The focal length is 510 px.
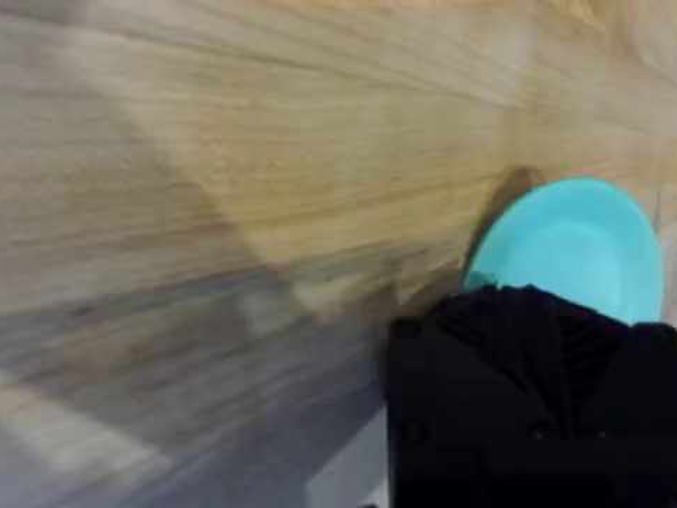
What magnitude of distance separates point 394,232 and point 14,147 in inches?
3.99

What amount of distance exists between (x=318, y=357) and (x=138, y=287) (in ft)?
0.19

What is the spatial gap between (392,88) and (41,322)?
10.3cm

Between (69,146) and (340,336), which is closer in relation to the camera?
(69,146)

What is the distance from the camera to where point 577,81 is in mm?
253

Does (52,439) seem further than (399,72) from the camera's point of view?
No

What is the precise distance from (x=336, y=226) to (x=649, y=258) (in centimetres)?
15.4

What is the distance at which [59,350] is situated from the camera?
0.09 m

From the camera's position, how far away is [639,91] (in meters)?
0.34

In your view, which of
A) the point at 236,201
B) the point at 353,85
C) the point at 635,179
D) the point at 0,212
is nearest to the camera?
the point at 0,212

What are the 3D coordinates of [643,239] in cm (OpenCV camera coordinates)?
(13.1, -0.6, 21.1)

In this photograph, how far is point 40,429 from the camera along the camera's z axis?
3.58 inches

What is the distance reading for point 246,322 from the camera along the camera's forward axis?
0.395 feet

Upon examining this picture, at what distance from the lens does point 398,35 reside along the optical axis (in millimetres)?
143

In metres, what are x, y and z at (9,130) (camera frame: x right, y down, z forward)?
(-0.049, -0.018, 0.080)

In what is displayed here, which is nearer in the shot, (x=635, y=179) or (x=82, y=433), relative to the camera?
(x=82, y=433)

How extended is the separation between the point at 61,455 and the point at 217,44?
0.266ft

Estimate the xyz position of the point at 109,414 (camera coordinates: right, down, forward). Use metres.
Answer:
(-0.043, 0.030, 0.100)

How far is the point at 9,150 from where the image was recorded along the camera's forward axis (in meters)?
0.08

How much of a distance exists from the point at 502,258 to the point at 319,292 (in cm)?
9.4

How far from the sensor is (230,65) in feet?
0.35

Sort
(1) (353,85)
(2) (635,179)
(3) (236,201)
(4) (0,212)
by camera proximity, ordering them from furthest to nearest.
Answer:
(2) (635,179)
(1) (353,85)
(3) (236,201)
(4) (0,212)

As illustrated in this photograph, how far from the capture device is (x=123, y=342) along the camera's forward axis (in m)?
0.10
